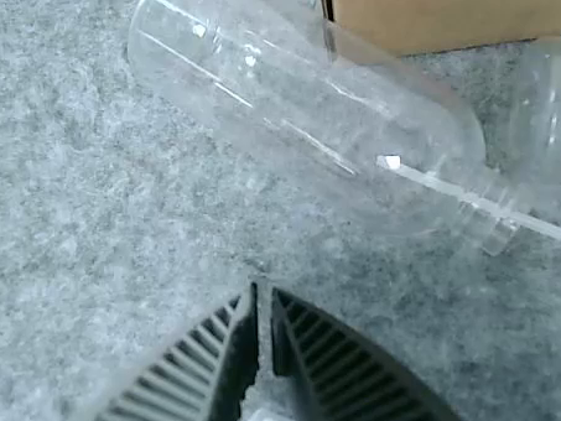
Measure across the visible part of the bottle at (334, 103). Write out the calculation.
True size ≈ 4.2 cm
Opposite edges: (291, 178), (368, 45)
Size in the image = sqrt((368 - 291)^2 + (178 - 45)^2) = 154 px
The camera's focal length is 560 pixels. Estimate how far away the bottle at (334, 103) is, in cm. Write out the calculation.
Depth = focal length * true size / size in the image = 560 * 4.2 / 154 = 15.3 cm
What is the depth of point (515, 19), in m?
0.158
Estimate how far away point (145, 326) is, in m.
0.155
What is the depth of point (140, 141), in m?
0.166
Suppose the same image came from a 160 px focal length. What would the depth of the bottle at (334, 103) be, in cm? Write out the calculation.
Depth = focal length * true size / size in the image = 160 * 4.2 / 154 = 4.4 cm
